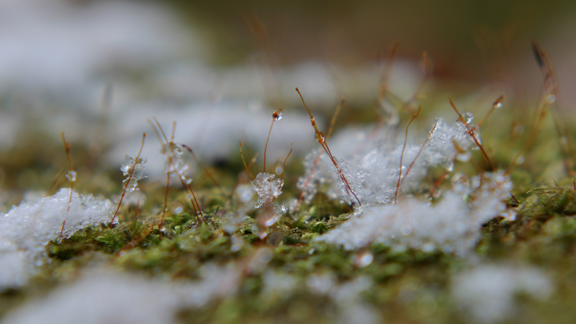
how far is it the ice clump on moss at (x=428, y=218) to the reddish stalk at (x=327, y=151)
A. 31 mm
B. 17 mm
B.
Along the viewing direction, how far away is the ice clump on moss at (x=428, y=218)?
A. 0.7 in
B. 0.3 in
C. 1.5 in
C.
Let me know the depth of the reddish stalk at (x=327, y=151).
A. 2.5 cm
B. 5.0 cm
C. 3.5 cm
B.
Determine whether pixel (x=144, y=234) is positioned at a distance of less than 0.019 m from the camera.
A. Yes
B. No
B.
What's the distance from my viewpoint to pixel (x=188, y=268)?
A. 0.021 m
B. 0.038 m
B.
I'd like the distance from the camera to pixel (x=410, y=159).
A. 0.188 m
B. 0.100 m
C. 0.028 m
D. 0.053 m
D.
